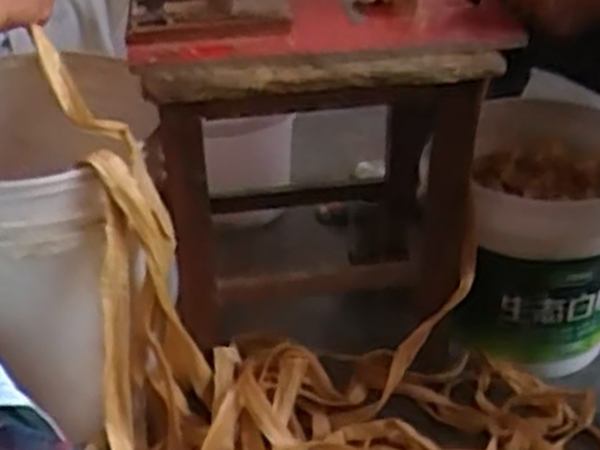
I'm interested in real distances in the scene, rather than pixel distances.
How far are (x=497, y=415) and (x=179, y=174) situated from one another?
0.460 meters

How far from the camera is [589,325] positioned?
111.0 cm

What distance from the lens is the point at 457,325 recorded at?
108.5cm

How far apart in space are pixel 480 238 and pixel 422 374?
188 millimetres

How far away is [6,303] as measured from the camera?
0.924 meters

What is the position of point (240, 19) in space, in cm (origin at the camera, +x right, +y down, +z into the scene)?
(-5.9, -20.1, 91.4)

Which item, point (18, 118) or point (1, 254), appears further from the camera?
point (18, 118)

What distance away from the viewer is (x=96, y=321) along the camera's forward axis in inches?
36.01

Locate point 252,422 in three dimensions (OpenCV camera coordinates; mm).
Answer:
(-51, 215, 998)

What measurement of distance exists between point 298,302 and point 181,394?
218 mm

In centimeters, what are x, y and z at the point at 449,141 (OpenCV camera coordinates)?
(17.5, -9.8, 109.9)

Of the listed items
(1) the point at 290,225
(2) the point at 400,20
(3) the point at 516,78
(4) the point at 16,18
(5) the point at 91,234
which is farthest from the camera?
(1) the point at 290,225

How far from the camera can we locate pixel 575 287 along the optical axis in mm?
1071

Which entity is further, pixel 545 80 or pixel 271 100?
pixel 545 80

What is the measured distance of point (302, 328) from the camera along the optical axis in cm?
121.1

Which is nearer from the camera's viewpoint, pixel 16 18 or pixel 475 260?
pixel 16 18

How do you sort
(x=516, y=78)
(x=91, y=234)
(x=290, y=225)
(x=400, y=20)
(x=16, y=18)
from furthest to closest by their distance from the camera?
(x=290, y=225) > (x=516, y=78) > (x=400, y=20) > (x=91, y=234) > (x=16, y=18)

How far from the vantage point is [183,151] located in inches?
37.69

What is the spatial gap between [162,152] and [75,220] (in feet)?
0.380

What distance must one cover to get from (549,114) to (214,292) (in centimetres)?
52.0

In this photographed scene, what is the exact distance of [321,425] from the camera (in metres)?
1.082

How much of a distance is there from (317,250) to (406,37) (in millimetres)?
499

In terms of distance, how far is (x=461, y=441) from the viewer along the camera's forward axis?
1039 millimetres
